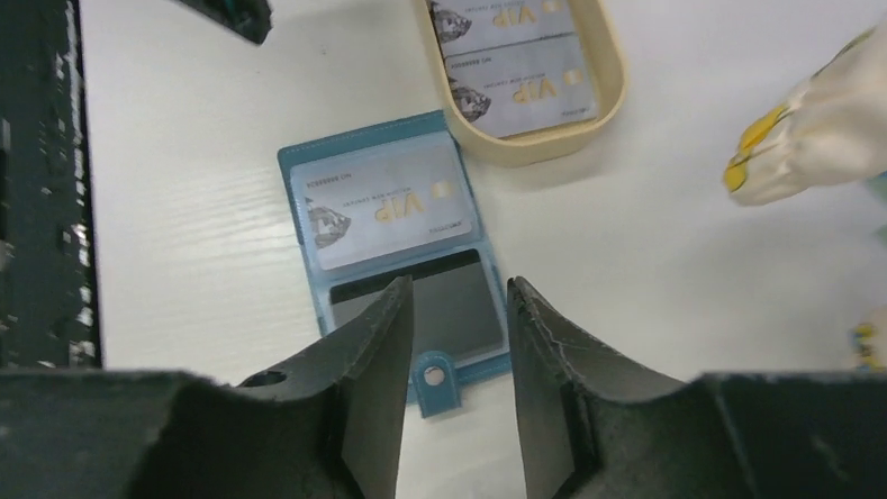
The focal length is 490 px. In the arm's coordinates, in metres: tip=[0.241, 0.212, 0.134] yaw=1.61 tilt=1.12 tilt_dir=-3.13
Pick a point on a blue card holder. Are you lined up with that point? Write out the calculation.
Blue card holder: at (388, 224)
Spot straight below the gripper: (447, 311)
Error right in the picture: about -0.033 m
Error up in the picture: about 0.047 m
Picture right, in the arm's axes = (cos(yaw), sin(yaw)) = (cos(1.61), sin(1.61)) = (-0.039, 0.999)
Picture up, in the arm's axes = (-sin(yaw), cos(yaw)) = (-0.999, -0.039)
Move = error right * picture right + error up * picture up = -0.033 * (-0.039, 0.999) + 0.047 * (-0.999, -0.039) = (-0.046, -0.035) m
Goal = tip + move = (0.241, 0.212) + (-0.046, -0.035) = (0.195, 0.177) m
Distance to move = sqrt((-0.046)^2 + (-0.035)^2) = 0.058 m
Lined up (within 0.02 m)? 0.058 >= 0.02, so no
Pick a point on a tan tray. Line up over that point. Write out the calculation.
Tan tray: at (537, 145)
Spot straight below the gripper: (447, 311)
Error right in the picture: about 0.046 m
Error up in the picture: about 0.085 m
Picture right, in the arm's axes = (cos(yaw), sin(yaw)) = (cos(1.61), sin(1.61)) = (-0.039, 0.999)
Picture up, in the arm's axes = (-sin(yaw), cos(yaw)) = (-0.999, -0.039)
Move = error right * picture right + error up * picture up = 0.046 * (-0.039, 0.999) + 0.085 * (-0.999, -0.039) = (-0.087, 0.043) m
Goal = tip + move = (0.241, 0.212) + (-0.087, 0.043) = (0.154, 0.255) m
Distance to move = sqrt((-0.087)^2 + 0.043^2) = 0.097 m
Lined up before the move (within 0.02 m)? 0.097 >= 0.02, so no
